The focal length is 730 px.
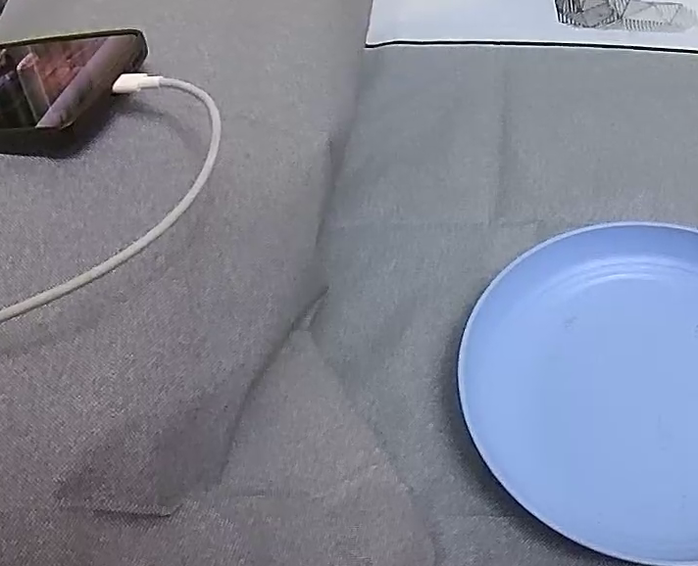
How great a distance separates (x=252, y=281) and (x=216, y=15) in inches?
6.88

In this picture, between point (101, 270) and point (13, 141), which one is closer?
point (101, 270)

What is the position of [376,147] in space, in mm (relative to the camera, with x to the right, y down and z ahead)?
(17, -94, 503)

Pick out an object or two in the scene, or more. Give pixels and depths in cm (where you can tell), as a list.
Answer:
- bed (596, 127): 48.6 cm
- pillow (110, 235)
- plate (657, 390): 33.9 cm
- phone (6, 93): 32.2 cm

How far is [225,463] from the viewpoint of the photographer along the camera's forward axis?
0.29 m

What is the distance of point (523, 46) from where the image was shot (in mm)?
563

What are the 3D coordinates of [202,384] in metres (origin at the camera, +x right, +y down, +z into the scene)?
(-0.057, 0.037, 0.276)

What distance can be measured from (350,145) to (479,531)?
29.3 centimetres

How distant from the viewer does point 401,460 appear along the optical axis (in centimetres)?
34.3

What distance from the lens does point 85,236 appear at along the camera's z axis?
27.9 cm

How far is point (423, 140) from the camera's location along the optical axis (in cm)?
50.1

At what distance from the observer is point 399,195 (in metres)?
0.47

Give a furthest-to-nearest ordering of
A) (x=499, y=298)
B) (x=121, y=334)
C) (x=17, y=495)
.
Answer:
1. (x=499, y=298)
2. (x=121, y=334)
3. (x=17, y=495)

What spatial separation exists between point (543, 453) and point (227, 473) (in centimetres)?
14.6

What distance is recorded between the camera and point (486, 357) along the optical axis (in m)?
0.36

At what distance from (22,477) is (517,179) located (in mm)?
349

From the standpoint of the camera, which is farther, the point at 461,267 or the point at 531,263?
the point at 461,267

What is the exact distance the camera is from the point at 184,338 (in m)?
0.28
